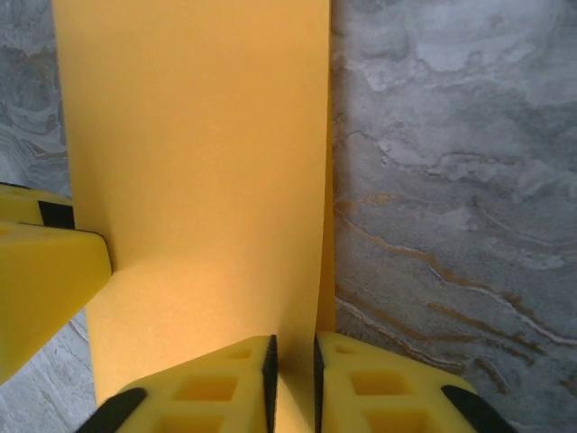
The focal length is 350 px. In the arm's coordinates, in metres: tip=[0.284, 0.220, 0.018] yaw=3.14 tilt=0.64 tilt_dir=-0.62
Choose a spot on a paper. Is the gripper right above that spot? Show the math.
Paper: at (195, 99)
Where the gripper would land: (294, 349)
Offset right in the picture ~ -0.027 m
Offset up in the picture ~ 0.068 m
Picture right, in the arm's axes = (cos(yaw), sin(yaw)) = (cos(3.14), sin(3.14)) = (-1.000, 0.002)
Picture up, in the arm's axes = (-sin(yaw), cos(yaw)) = (-0.002, -1.000)
Move = offset right * picture right + offset up * picture up = -0.027 * (-1.000, 0.002) + 0.068 * (-0.002, -1.000) = (0.027, -0.068) m
New position = tip + move = (0.284, 0.220) + (0.027, -0.068) = (0.311, 0.152) m
Distance to move = sqrt(0.027**2 + (-0.068)**2) = 0.073 m
Lined up (within 0.02 m)? 0.073 >= 0.02, so no
